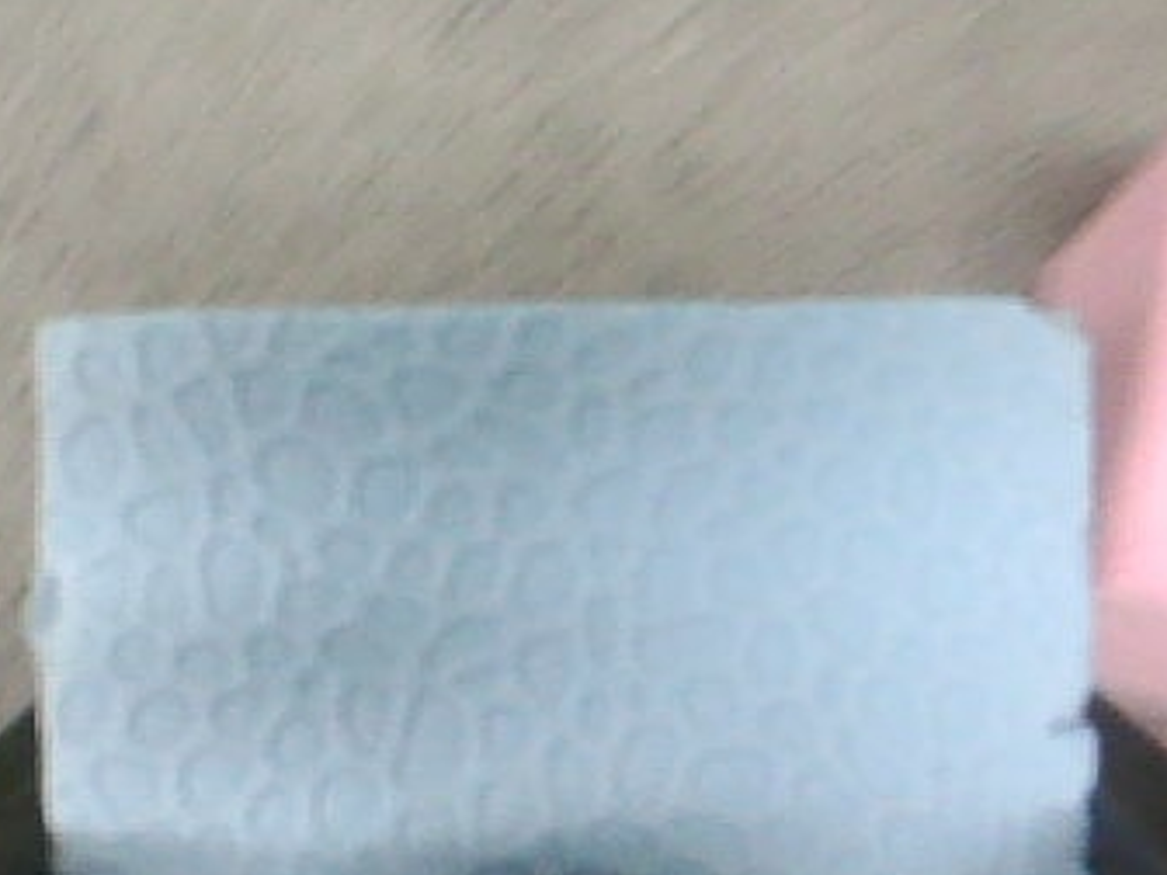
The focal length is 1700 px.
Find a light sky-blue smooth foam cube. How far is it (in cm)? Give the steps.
Pixel: (574, 755)
Edges: (46, 796), (1085, 796)
Apparent size = 1085 − 46 = 1039 px
Actual size ≈ 5.6 cm
Depth = focal length × actual size / apparent size = 1700 × 5.6 / 1039 = 9.2 cm
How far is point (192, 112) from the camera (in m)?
0.257
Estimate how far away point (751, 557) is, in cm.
9.2
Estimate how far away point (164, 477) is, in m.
0.092
